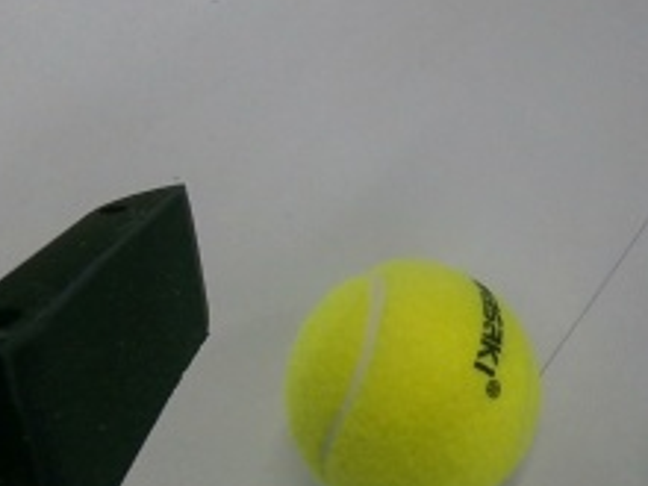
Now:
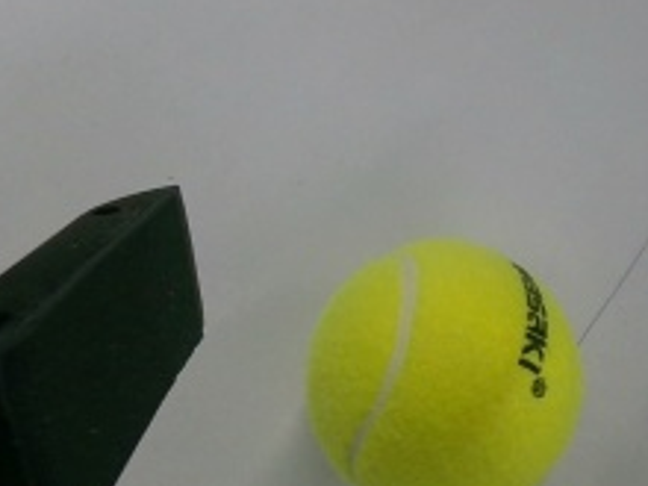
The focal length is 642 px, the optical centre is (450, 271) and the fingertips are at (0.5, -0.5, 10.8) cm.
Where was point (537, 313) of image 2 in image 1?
[493, 322]
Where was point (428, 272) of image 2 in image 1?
[394, 286]
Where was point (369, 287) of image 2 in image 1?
[341, 300]
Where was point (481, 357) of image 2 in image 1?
[439, 360]
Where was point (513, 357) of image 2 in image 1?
[469, 361]
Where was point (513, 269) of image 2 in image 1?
[473, 284]
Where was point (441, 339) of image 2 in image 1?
[402, 344]
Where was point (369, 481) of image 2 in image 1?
[338, 477]
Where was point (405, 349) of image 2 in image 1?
[370, 353]
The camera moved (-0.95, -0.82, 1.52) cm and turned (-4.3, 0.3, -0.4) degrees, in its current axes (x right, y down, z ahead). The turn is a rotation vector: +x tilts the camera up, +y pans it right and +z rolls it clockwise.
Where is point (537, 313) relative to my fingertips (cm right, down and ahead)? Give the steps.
In image 1: (493, 322)
Lens distortion: small
Corrected for the turn = (493, 322) rotated by (4.3, -0.3, 0.4) degrees = (489, 274)
Shift in x = 489 - 537 = -48 px
Pixels from centre = 489 - 450 = 39 px
Depth = (focal length * move right - pixels from centre * move ahead) / shift = (642 * (-0.95) - 39 * 1.52) / (-48) = (-609.9 - 59.28) / (-48) = -669.18 / (-48) = 13.9 cm
Right of the camera = (x - centre x) * depth / focal length = (537 - 450) * 13.9 / 642 = 1.9 cm
Down from the camera = (y - centre y) * depth / focal length = (313 - 271) * 13.9 / 642 = 0.9 cm
From the fingertips = (right, down, depth) - fingertips = (1.9, 0.9, 13.9) - (0.5, -0.5, 10.8) = (1.4, 1.4, 3.1) cm
Would the fingertips close on that exact spot? no
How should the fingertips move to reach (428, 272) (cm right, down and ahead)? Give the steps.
In image 1: (394, 286)
Lens distortion: small
Corrected for the turn = (394, 286) rotated by (4.3, -0.3, 0.4) degrees = (391, 237)
Shift in x = 391 - 428 = -37 px
Pixels from centre = 391 - 450 = -59 px
Depth = (focal length * move right - pixels from centre * move ahead) / shift = (642 * (-0.95) - (-59) * 1.52) / (-37) = (-609.9 - (-89.68)) / (-37) = -520.22 / (-37) = 14.1 cm
Right of the camera = (x - centre x) * depth / focal length = (428 - 450) * 14.1 / 642 = -0.5 cm
Down from the camera = (y - centre y) * depth / focal length = (272 - 271) * 14.1 / 642 = 0.0 cm
From the fingertips = (right, down, depth) - fingertips = (-0.5, 0.0, 14.1) - (0.5, -0.5, 10.8) = (-1.0, 0.5, 3.3) cm
Would the fingertips close on that exact spot? no
